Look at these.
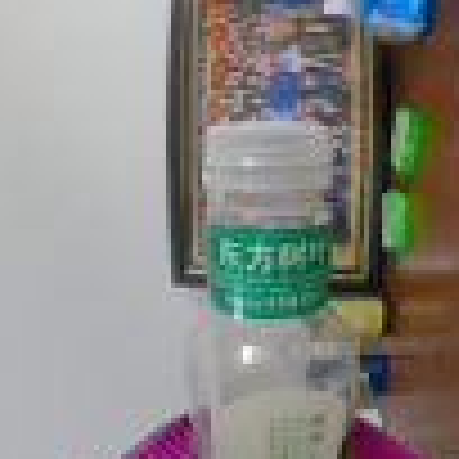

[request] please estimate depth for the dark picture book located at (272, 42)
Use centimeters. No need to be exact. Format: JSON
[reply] {"estimate_cm": 57}
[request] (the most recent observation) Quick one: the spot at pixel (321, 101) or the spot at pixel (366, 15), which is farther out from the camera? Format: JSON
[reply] {"estimate": "spot at pixel (321, 101)"}
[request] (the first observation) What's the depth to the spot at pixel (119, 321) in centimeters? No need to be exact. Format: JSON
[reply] {"estimate_cm": 74}
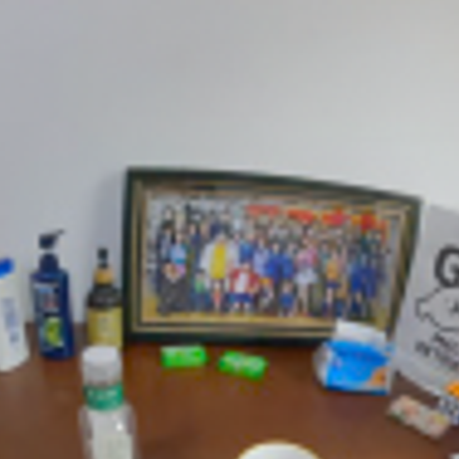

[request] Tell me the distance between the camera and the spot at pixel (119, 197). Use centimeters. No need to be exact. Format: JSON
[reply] {"estimate_cm": 87}
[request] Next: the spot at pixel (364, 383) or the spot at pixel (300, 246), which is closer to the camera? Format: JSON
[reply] {"estimate": "spot at pixel (364, 383)"}
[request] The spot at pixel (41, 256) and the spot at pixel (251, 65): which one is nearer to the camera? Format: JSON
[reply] {"estimate": "spot at pixel (41, 256)"}
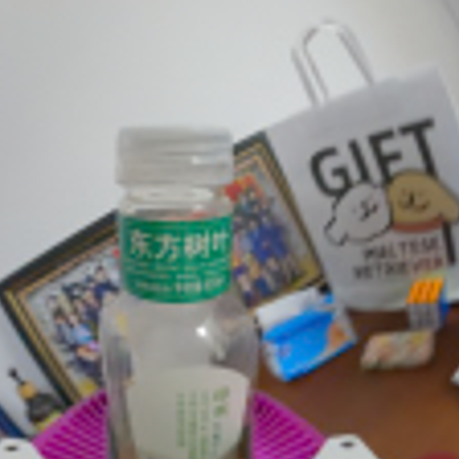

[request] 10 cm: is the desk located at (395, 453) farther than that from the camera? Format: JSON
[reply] {"estimate": true}
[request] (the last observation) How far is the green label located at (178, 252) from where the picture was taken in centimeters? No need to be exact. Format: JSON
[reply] {"estimate_cm": 9}
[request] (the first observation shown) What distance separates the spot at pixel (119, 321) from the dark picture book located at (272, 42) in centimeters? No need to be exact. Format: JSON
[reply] {"estimate_cm": 58}
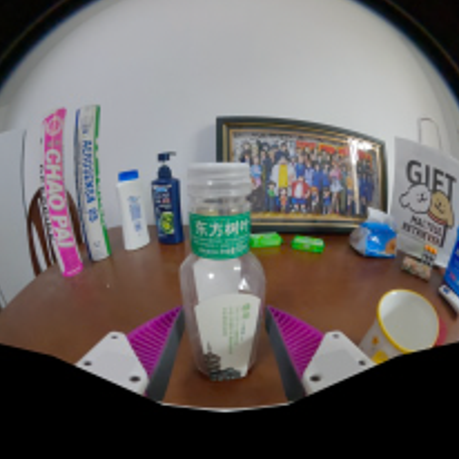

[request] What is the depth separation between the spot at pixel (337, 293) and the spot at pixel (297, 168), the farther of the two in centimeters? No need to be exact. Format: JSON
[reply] {"estimate_cm": 24}
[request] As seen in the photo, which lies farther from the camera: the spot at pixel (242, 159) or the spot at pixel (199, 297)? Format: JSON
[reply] {"estimate": "spot at pixel (242, 159)"}
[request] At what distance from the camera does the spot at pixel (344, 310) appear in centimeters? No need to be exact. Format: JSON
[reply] {"estimate_cm": 25}
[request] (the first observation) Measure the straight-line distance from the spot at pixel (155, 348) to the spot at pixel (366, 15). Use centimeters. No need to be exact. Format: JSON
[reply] {"estimate_cm": 67}
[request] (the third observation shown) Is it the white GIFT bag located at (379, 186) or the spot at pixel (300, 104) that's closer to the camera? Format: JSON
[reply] {"estimate": "white GIFT bag located at (379, 186)"}
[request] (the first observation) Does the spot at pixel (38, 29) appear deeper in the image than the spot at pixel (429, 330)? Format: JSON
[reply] {"estimate": true}
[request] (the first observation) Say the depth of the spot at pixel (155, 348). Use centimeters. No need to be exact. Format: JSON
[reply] {"estimate_cm": 74}
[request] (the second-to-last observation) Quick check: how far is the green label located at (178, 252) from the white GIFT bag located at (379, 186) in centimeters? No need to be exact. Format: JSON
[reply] {"estimate_cm": 46}
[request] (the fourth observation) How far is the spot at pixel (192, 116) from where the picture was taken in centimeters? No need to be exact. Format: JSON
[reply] {"estimate_cm": 54}
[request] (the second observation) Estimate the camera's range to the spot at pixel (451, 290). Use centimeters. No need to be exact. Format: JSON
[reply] {"estimate_cm": 69}
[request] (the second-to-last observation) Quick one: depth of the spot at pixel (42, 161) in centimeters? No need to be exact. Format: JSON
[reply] {"estimate_cm": 63}
